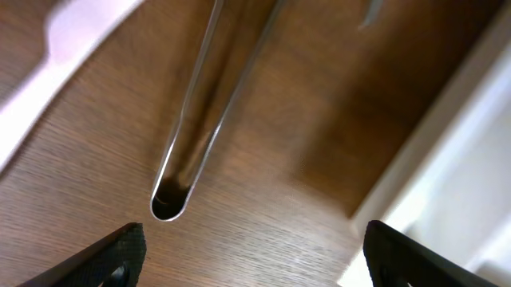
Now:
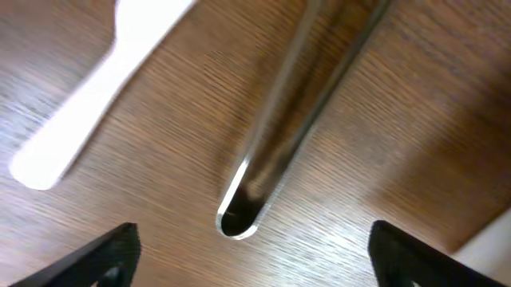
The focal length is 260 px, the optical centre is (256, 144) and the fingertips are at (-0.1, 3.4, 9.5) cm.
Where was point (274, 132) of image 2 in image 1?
[194, 128]
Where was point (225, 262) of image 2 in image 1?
[163, 251]
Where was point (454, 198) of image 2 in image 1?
[346, 172]
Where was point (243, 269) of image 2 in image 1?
[180, 256]
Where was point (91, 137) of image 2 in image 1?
[24, 141]
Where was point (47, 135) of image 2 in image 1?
out of view
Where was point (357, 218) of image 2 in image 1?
[274, 197]
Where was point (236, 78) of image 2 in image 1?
[159, 84]
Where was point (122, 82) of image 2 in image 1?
[55, 90]
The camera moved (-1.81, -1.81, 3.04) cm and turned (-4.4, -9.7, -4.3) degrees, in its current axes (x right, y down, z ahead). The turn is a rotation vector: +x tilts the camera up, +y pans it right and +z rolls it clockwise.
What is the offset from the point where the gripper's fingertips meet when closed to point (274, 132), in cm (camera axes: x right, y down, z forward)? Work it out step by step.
Same point in image 1: (194, 128)
Lens distortion: small
Corrected for the turn = (194, 128) rotated by (4.4, 9.7, 4.3) degrees = (241, 106)
Shift in x = 241 - 274 = -33 px
Pixels from centre = 241 - 256 = -15 px
Depth = (focal length * move right - pixels from centre * move ahead) / shift = (260 * (-1.81) - (-15) * 3.04) / (-33) = (-470.6 - (-45.6)) / (-33) = -425 / (-33) = 12.9 cm
Right of the camera = (x - centre x) * depth / focal length = (274 - 256) * 12.9 / 260 = 0.9 cm
Down from the camera = (y - centre y) * depth / focal length = (132 - 144) * 12.9 / 260 = -0.6 cm
From the fingertips = (right, down, depth) - fingertips = (0.9, -0.6, 12.9) - (-0.1, 3.4, 9.5) = (1.0, -4.0, 3.4) cm
Would the fingertips close on that exact spot? no
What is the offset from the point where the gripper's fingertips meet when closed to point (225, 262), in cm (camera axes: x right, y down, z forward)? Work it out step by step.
Same point in image 1: (163, 251)
Lens distortion: small
Corrected for the turn = (163, 251) rotated by (4.4, 9.7, 4.3) degrees = (206, 219)
Shift in y = 219 - 262 = -43 px
Pixels from centre = 219 - 144 = 75 px
Depth = (focal length * move down - pixels from centre * move ahead) / shift = (260 * (-1.81) - 75 * 3.04) / (-43) = (-470.6 - 228) / (-43) = -698.6 / (-43) = 16.2 cm
Right of the camera = (x - centre x) * depth / focal length = (225 - 256) * 16.2 / 260 = -1.9 cm
Down from the camera = (y - centre y) * depth / focal length = (262 - 144) * 16.2 / 260 = 7.4 cm
From the fingertips = (right, down, depth) - fingertips = (-1.9, 7.4, 16.2) - (-0.1, 3.4, 9.5) = (-1.8, 4.0, 6.7) cm
Would the fingertips close on that exact spot? no
